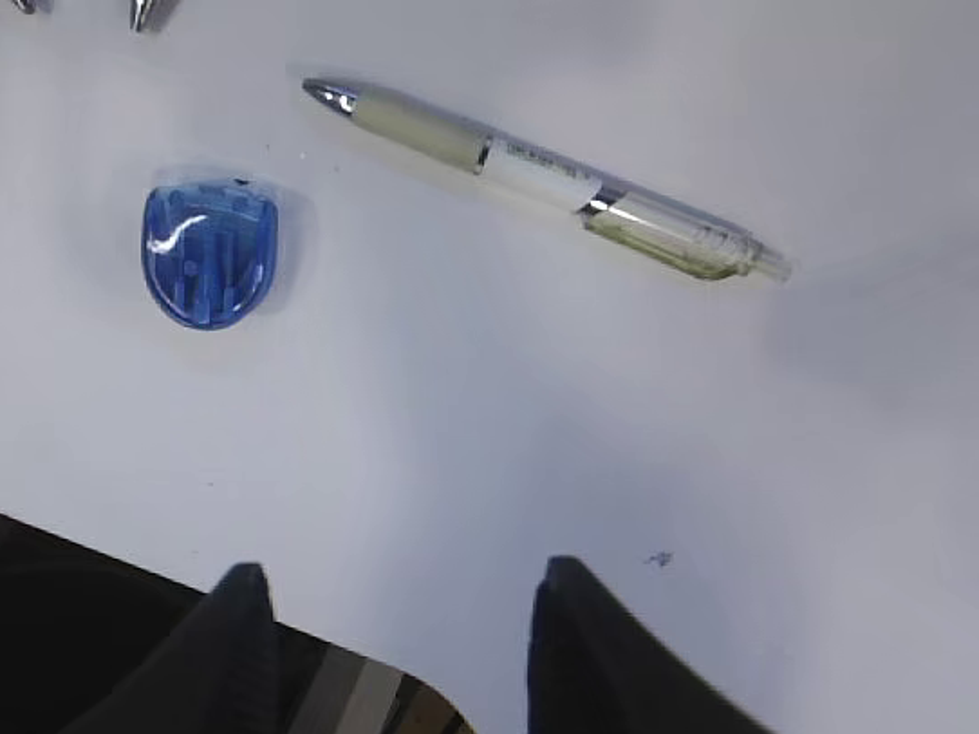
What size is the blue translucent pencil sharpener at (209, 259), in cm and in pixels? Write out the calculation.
Actual span ≈ 4.2 cm
Edge pixels: (209, 183), (209, 328)
Span in the image = 328 - 183 = 145 px
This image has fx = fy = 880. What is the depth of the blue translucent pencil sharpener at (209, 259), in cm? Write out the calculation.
Depth = focal length · actual span / span in the image = 880 · 4.2 / 145 = 25.5 cm
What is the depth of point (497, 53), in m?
0.254
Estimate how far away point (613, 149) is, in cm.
25.8
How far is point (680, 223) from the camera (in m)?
0.255
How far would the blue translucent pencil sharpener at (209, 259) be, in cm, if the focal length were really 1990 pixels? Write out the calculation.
Depth = focal length · actual span / span in the image = 1990 · 4.2 / 145 = 57.6 cm
